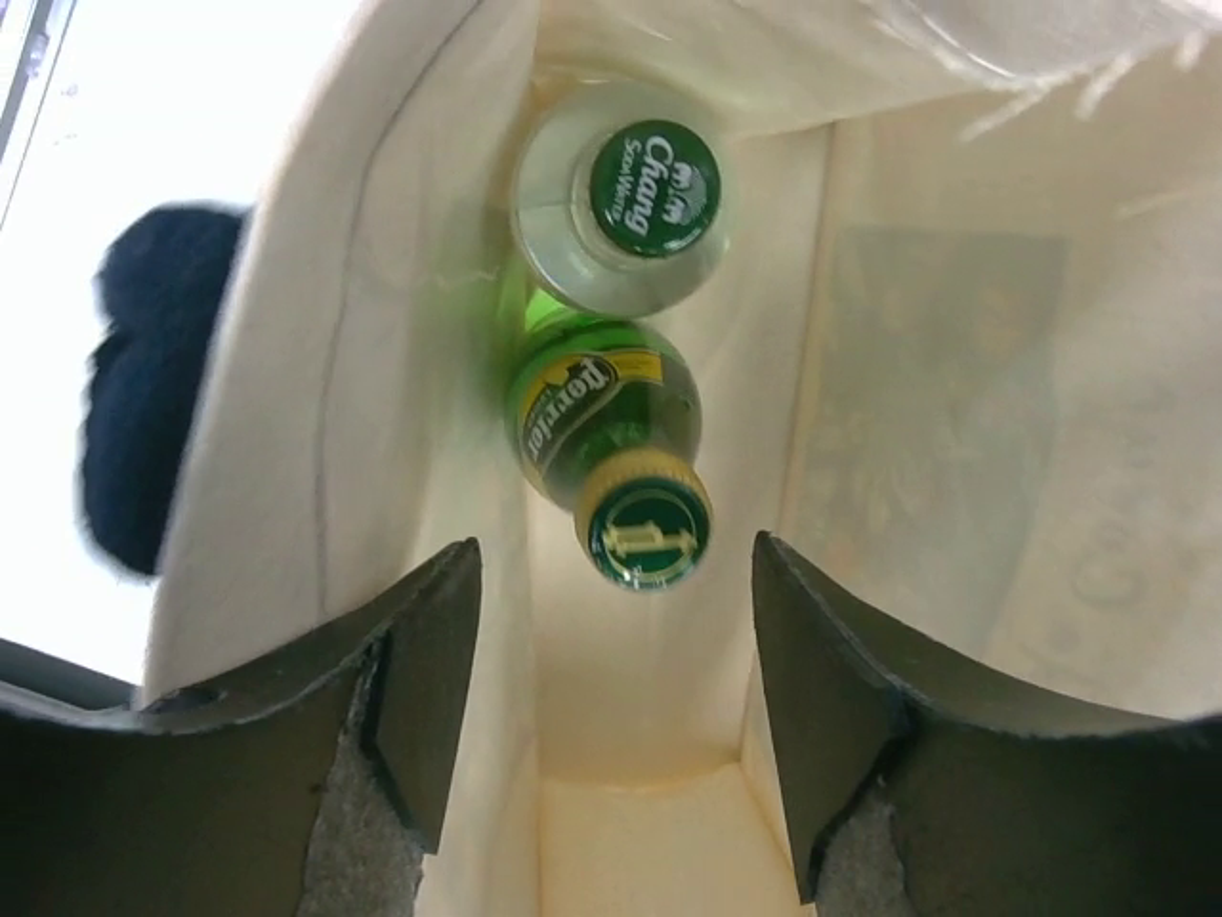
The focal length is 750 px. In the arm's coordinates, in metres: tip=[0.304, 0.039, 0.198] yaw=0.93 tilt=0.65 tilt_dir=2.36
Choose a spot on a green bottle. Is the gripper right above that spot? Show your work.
Green bottle: pixel (604, 400)
Where the gripper would land: (613, 553)
Offset right in the image: about 0.004 m
Offset up in the image: about 0.022 m
Image right, in the arm's axes = (cos(yaw), sin(yaw)) = (cos(0.93), sin(0.93)) = (0.598, 0.802)
Image up, in the arm's axes = (-sin(yaw), cos(yaw)) = (-0.802, 0.598)
Move = offset right * image right + offset up * image up = 0.004 * (0.598, 0.802) + 0.022 * (-0.802, 0.598) = (-0.015, 0.016) m
Goal = tip + move = (0.304, 0.039) + (-0.015, 0.016) = (0.289, 0.055) m
Distance to move = sqrt((-0.015)^2 + 0.016^2) = 0.022 m
Lined up (within 0.02 m)? 0.022 >= 0.02, so no
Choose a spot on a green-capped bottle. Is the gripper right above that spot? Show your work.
Green-capped bottle: pixel (621, 182)
Where the gripper would land: (613, 553)
Offset right in the image: about 0.004 m
Offset up in the image: about 0.072 m
Image right, in the arm's axes = (cos(yaw), sin(yaw)) = (cos(0.93), sin(0.93)) = (0.598, 0.802)
Image up, in the arm's axes = (-sin(yaw), cos(yaw)) = (-0.802, 0.598)
Move = offset right * image right + offset up * image up = 0.004 * (0.598, 0.802) + 0.072 * (-0.802, 0.598) = (-0.055, 0.046) m
Goal = tip + move = (0.304, 0.039) + (-0.055, 0.046) = (0.249, 0.085) m
Distance to move = sqrt((-0.055)^2 + 0.046^2) = 0.072 m
Lined up (within 0.02 m)? 0.072 >= 0.02, so no
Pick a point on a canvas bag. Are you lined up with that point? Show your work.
Canvas bag: pixel (951, 339)
Where the gripper would land: (613, 553)
Offset right in the image: about 0.112 m
Offset up in the image: about 0.035 m
Image right, in the arm's axes = (cos(yaw), sin(yaw)) = (cos(0.93), sin(0.93)) = (0.598, 0.802)
Image up, in the arm's axes = (-sin(yaw), cos(yaw)) = (-0.802, 0.598)
Move = offset right * image right + offset up * image up = 0.112 * (0.598, 0.802) + 0.035 * (-0.802, 0.598) = (0.039, 0.111) m
Goal = tip + move = (0.304, 0.039) + (0.039, 0.111) = (0.343, 0.150) m
Distance to move = sqrt(0.039^2 + 0.111^2) = 0.118 m
Lined up (within 0.02 m)? 0.118 >= 0.02, so no
